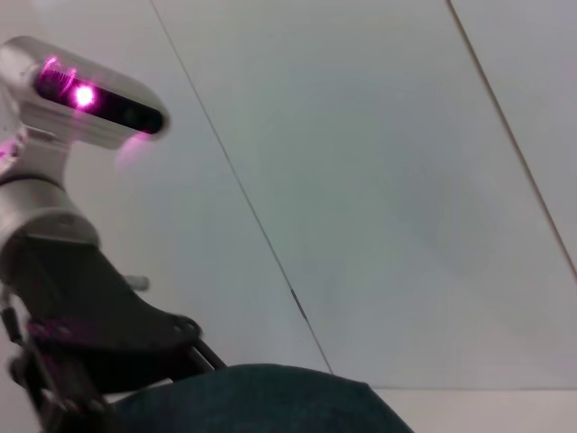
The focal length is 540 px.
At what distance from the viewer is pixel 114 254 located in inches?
44.36

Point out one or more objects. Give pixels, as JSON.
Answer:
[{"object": "bag", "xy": [261, 397]}]

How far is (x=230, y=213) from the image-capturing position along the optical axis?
30.27 inches

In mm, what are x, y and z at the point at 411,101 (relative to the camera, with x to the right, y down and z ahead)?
(104, -104, 485)

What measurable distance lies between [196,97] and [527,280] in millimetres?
478

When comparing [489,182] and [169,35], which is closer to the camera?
[489,182]

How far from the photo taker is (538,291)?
0.451m

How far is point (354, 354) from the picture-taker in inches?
26.29

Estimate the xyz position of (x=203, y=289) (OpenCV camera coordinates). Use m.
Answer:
(-0.151, 0.117, 0.901)

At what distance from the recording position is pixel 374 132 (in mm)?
531

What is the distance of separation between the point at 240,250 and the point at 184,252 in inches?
6.47

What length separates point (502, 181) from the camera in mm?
443

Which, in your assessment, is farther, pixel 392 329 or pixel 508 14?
pixel 392 329

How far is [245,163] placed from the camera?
70.6 centimetres

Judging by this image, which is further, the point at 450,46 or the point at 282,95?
the point at 282,95

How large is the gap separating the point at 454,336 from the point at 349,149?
21.4 cm

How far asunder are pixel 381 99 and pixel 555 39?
0.167 meters

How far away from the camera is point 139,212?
3.211 ft
